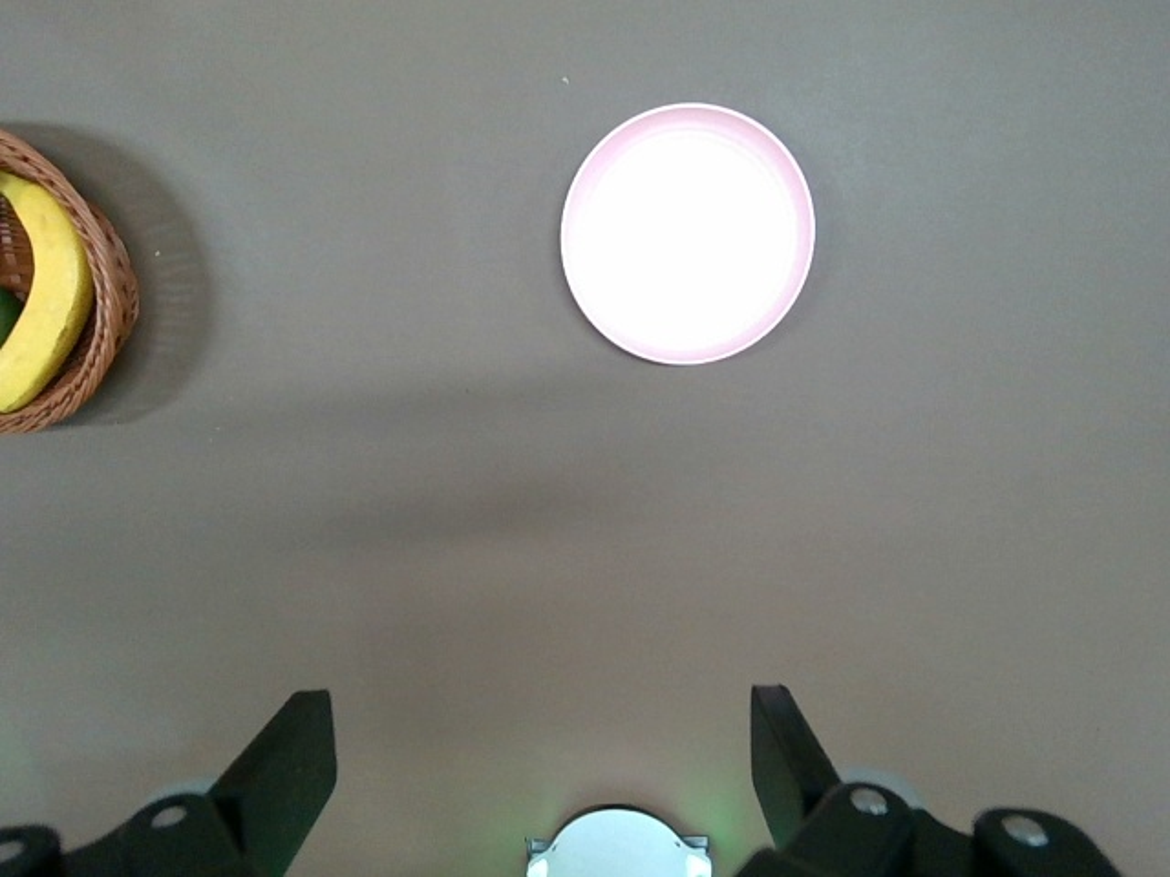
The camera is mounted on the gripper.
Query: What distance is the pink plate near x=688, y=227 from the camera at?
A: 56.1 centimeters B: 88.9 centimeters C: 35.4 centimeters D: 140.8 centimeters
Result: A
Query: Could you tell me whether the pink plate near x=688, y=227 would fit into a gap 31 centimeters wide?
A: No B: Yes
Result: B
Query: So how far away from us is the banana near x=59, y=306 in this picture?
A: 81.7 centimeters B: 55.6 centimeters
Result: B
